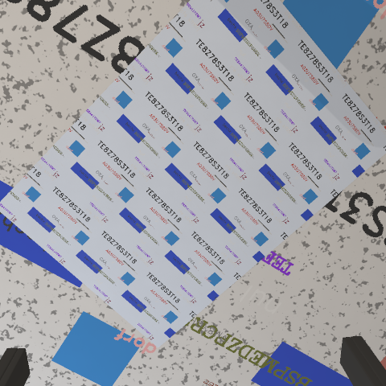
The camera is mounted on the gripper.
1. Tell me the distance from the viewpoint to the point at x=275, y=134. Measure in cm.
33.4
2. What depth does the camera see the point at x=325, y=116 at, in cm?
33.2
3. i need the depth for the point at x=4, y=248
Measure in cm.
34.6
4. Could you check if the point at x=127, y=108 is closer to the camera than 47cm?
Yes.
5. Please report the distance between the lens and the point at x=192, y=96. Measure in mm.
321
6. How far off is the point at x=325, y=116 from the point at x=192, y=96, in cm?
11.6
